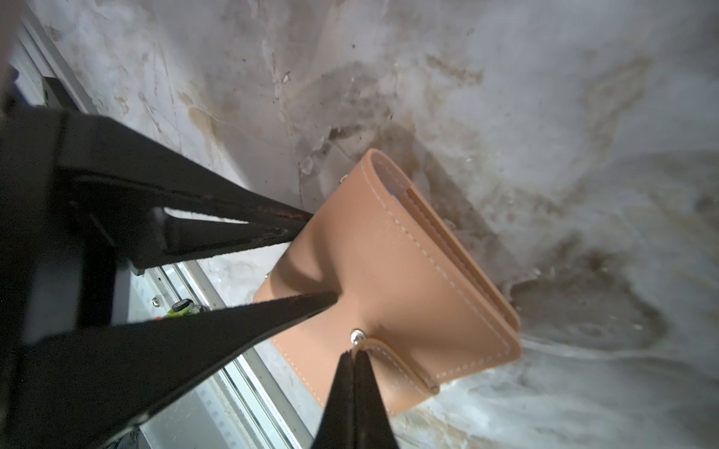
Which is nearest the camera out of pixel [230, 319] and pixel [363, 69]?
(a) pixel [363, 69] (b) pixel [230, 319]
(b)
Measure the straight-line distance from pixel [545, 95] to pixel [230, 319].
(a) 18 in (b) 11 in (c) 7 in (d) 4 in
(d)
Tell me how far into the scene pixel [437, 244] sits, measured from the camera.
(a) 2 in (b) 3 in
(b)
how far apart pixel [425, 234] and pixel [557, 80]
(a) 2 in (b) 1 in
(a)
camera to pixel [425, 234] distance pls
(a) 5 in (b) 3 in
(b)
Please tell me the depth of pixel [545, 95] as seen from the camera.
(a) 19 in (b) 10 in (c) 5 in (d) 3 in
(d)
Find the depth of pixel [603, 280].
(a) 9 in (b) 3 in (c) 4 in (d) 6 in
(b)
